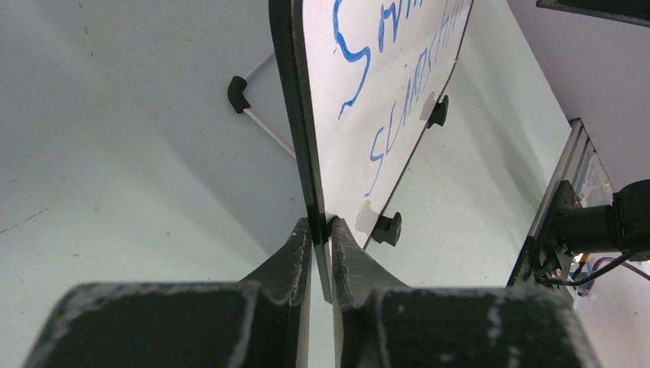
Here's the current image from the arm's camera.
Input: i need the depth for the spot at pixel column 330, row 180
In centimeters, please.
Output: About 12.8 cm.
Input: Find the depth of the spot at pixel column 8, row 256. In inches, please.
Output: Close to 5.9 in.
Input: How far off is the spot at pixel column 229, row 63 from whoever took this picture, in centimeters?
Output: Approximately 23.9 cm.
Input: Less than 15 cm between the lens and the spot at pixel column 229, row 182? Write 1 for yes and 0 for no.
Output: 0
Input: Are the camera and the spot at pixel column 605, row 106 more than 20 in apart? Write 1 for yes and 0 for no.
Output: 1
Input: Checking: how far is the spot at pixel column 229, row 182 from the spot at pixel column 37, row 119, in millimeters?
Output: 103 mm
